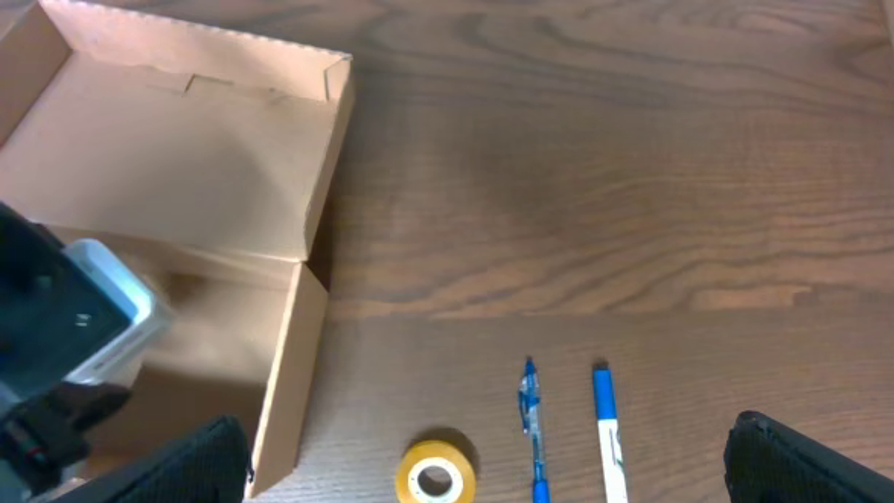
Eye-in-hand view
**Question:** What advance is still needed to bring the fingertips level with the pen at 529,395?
**Answer:** 240 mm

**Question:** What advance is still needed to bring the fingertips level with the box at 174,119?
**Answer:** 264 mm

**Question:** How much lateral travel brings the tool tip in line with the pen at 529,395?
**Answer:** right 34 mm

